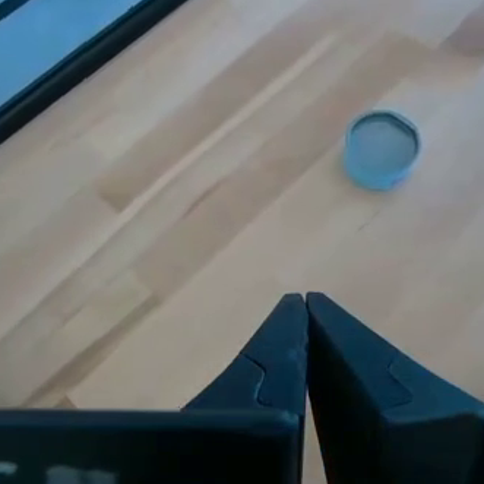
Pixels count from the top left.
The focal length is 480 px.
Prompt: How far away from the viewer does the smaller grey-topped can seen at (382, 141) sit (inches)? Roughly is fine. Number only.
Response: 17

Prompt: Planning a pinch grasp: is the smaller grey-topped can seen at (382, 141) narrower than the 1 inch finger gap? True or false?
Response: false

